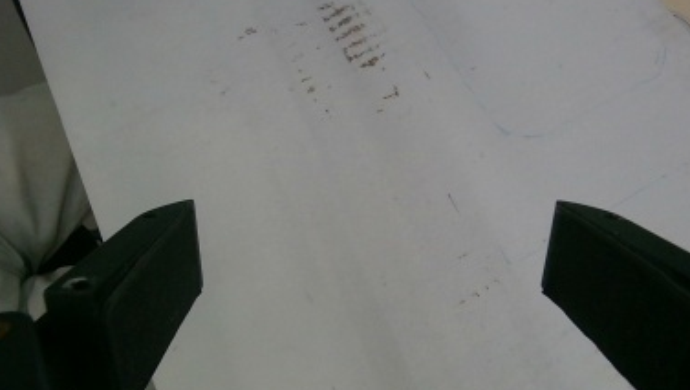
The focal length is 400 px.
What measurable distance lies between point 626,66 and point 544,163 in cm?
12.2

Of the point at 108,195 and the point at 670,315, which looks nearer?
the point at 670,315

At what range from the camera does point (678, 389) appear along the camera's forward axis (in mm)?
66

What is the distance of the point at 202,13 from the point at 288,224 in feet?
0.648

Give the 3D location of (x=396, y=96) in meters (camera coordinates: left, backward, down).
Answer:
(-0.041, -0.319, -0.079)

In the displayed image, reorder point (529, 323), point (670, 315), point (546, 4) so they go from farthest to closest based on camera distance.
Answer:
point (546, 4), point (529, 323), point (670, 315)

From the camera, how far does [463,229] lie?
0.291 metres

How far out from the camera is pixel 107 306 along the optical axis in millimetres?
59

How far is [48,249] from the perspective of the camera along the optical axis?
45.2 centimetres

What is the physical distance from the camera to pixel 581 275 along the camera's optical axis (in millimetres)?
88

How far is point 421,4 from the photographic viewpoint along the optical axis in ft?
1.135

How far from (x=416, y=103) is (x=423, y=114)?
0.036 ft

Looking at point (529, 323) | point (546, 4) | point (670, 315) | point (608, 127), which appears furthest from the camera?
point (546, 4)

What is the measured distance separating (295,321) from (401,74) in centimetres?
20.8

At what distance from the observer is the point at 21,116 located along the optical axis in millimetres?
424

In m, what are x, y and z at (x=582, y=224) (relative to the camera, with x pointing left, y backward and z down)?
(-0.051, -0.086, 0.006)

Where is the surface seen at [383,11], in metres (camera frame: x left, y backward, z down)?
(-0.033, -0.341, -0.157)

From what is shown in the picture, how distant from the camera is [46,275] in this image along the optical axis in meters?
0.419

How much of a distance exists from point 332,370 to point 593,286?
0.688 feet

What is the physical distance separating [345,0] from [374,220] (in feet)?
0.639

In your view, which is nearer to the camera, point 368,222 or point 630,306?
point 630,306

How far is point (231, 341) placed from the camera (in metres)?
0.262
